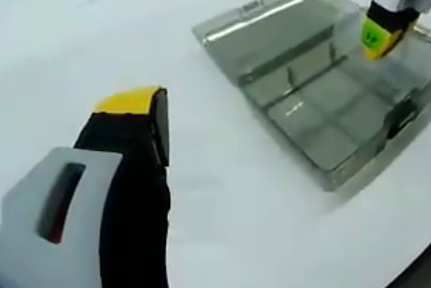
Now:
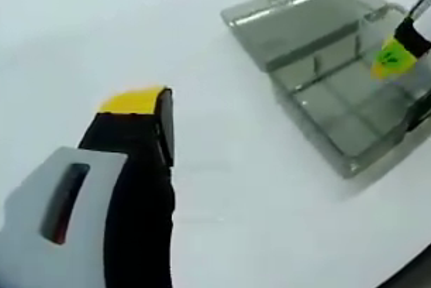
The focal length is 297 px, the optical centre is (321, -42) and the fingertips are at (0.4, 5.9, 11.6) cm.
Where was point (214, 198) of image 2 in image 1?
[201, 219]
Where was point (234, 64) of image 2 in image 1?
[208, 80]
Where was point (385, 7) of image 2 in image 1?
[357, 11]
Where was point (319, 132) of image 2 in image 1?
[294, 146]
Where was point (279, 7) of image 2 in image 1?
[252, 19]
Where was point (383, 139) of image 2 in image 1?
[363, 148]
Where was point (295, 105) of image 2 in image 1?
[269, 120]
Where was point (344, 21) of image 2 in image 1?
[316, 29]
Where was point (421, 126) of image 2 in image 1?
[402, 132]
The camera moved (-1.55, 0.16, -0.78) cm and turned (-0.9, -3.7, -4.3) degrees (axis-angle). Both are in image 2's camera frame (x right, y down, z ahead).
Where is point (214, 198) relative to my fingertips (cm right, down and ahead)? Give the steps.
Same point in image 1: (201, 219)
Lens distortion: too large to triangulate
Depth by eye ~ 15.7 cm
Right of the camera ~ -8.0 cm
Down from the camera ~ 17.9 cm
Offset = (right, down, depth) - fingertips = (-8.0, 17.9, 15.7) - (0.4, 5.9, 11.6) = (-8.4, 12.0, 4.1) cm
Between the fingers? no
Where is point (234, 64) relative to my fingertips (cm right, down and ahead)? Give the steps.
Same point in image 1: (208, 80)
Lens distortion: too large to triangulate
Depth by eye ~ 29.4 cm
Right of the camera ~ -9.3 cm
Down from the camera ~ 11.2 cm
Offset = (right, down, depth) - fingertips = (-9.3, 11.2, 29.4) - (0.4, 5.9, 11.6) = (-9.7, 5.3, 17.8) cm
Between the fingers? no
